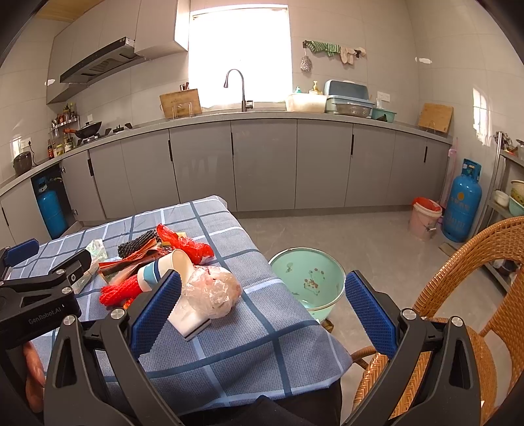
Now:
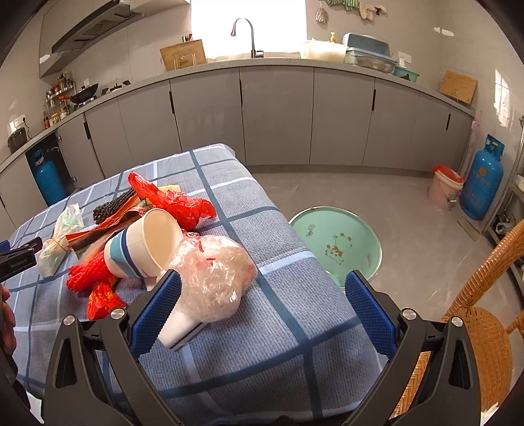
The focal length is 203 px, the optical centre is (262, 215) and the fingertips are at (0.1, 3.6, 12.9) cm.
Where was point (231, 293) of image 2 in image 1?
[225, 297]
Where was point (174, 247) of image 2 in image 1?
[189, 274]
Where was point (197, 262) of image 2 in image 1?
[206, 280]
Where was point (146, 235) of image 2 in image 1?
[173, 265]
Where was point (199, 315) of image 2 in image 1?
[206, 312]
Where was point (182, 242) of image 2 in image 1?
[197, 269]
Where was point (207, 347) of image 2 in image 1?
[209, 337]
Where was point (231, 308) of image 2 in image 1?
[226, 309]
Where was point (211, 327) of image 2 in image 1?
[212, 325]
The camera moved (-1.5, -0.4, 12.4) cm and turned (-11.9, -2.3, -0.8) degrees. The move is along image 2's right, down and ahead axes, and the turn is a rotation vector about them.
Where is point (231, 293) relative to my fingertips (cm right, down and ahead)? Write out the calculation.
In image 1: (225, 297)
Lens distortion: too large to triangulate
Estimated depth ~ 13.9 cm
Right of the camera ~ -2.3 cm
Down from the camera ~ 5.7 cm
Offset = (right, down, depth) - fingertips = (-2.3, 5.7, 13.9) - (0.1, 3.6, 12.9) = (-2.4, 2.1, 1.0) cm
Is that point where the fingertips would close? no
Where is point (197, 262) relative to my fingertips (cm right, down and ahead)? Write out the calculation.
In image 1: (206, 280)
Lens distortion: too large to triangulate
Estimated depth ~ 14.3 cm
Right of the camera ~ -4.9 cm
Down from the camera ~ 3.5 cm
Offset = (right, down, depth) - fingertips = (-4.9, 3.5, 14.3) - (0.1, 3.6, 12.9) = (-5.0, -0.1, 1.4) cm
Is that point where the fingertips would close? maybe
